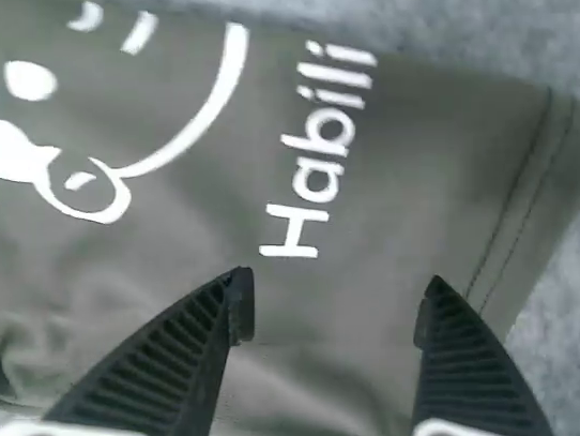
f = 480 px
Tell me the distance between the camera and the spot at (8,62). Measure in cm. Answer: Its depth is about 12.7 centimeters.
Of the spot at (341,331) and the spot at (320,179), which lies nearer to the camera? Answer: The spot at (320,179) is nearer.
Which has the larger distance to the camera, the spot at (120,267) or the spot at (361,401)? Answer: It would be the spot at (361,401).
